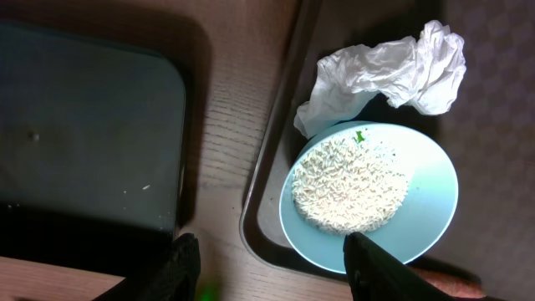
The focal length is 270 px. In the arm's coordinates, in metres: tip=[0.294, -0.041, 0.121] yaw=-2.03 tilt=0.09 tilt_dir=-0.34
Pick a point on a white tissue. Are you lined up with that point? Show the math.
White tissue: pixel (411, 70)
Where the gripper would land: (270, 137)
Error right in the picture ~ 0.083 m
Error up in the picture ~ 0.055 m
Picture right, in the arm's axes = (cos(yaw), sin(yaw)) = (cos(-2.03), sin(-2.03)) = (-0.443, -0.896)
Picture up, in the arm's axes = (-sin(yaw), cos(yaw)) = (0.896, -0.443)
Move = error right * picture right + error up * picture up = 0.083 * (-0.443, -0.896) + 0.055 * (0.896, -0.443) = (0.013, -0.099) m
New position = tip + move = (0.294, -0.041) + (0.013, -0.099) = (0.307, -0.140) m
Length of the move = sqrt(0.013**2 + (-0.099)**2) = 0.100 m
Lined up (within 0.02 m)? 0.100 >= 0.02, so no
